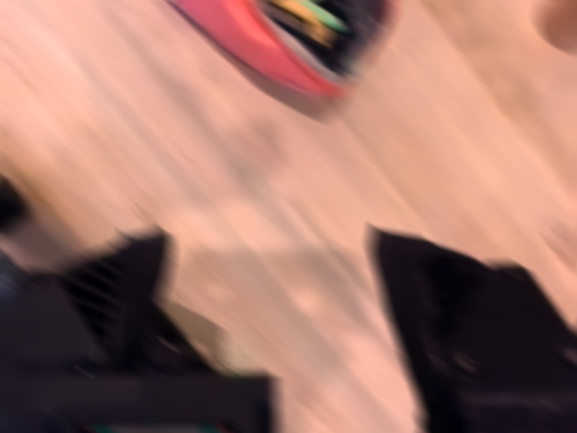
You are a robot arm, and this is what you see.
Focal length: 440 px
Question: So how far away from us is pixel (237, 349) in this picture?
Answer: 0.411 metres

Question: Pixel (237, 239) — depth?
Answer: 0.409 metres

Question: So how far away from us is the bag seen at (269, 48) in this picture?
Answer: 0.344 metres

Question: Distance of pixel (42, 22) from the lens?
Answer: 0.377 metres

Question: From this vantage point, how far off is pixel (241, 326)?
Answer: 0.411 metres

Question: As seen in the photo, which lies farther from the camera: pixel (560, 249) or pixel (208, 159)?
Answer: Pixel (560, 249)

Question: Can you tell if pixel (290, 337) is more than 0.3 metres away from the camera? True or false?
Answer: True

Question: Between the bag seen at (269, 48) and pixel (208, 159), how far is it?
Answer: 0.115 metres

